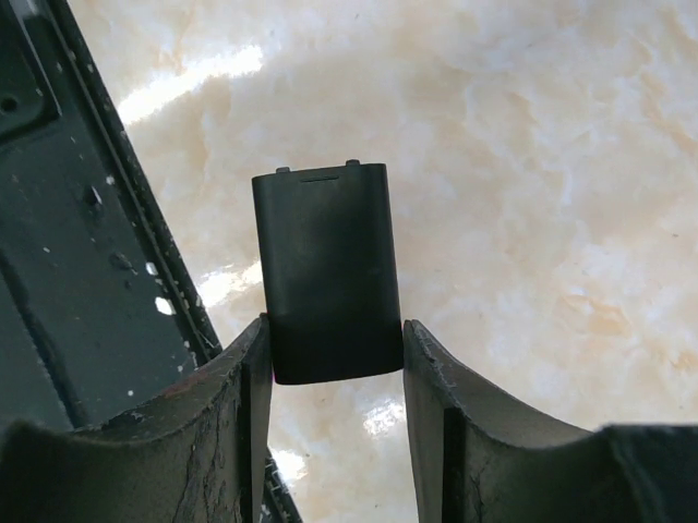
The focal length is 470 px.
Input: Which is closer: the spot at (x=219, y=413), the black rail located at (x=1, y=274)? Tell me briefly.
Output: Closer: the spot at (x=219, y=413)
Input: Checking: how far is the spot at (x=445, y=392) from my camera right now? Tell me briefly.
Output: That's 0.090 m.
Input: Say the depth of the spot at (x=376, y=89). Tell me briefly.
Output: Maybe 0.227 m.
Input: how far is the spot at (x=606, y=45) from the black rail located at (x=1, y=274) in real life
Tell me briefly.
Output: approx 0.307 m
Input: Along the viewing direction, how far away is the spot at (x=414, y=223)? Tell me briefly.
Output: Around 0.228 m.
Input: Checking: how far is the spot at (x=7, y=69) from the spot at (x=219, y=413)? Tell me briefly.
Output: About 0.211 m apart.
